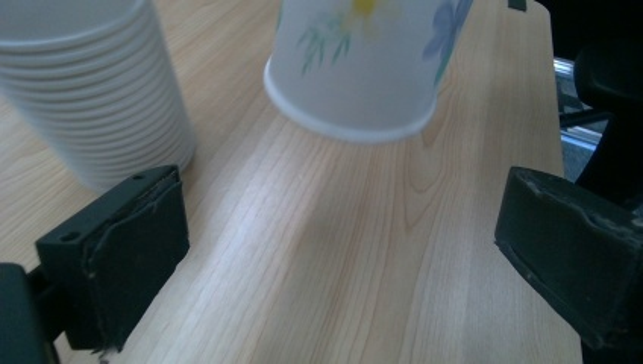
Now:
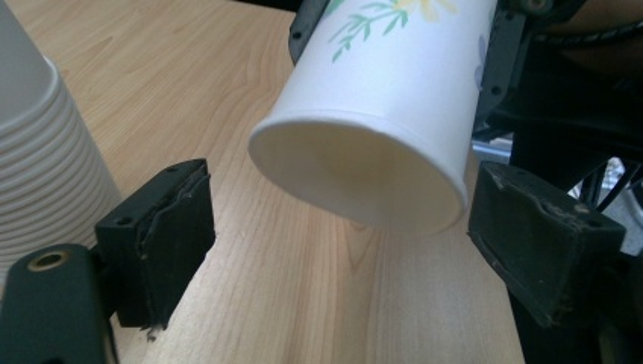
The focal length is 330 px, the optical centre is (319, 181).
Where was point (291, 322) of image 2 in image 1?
[338, 269]
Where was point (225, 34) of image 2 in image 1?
out of view
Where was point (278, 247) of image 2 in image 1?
[333, 196]
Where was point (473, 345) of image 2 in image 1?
[526, 328]
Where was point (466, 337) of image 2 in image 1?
[519, 319]
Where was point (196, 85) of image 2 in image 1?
[268, 22]
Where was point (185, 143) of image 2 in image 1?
[253, 80]
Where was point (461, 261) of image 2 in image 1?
hidden
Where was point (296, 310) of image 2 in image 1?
[344, 259]
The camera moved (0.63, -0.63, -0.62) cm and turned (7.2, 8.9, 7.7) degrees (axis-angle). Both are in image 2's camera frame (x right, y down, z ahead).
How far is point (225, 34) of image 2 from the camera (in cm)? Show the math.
In image 1: out of view, so can't triangulate
Depth by eye ~ 39.2 cm
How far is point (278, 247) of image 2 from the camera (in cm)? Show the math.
In image 1: (333, 196)
Lens distortion: small
With the camera's turn undone = (333, 196) rotated by (-7.2, -8.9, -7.7) degrees = (286, 240)
Shift in x = 286 - 278 = 8 px, too small to triangulate
Depth by eye ~ 20.9 cm
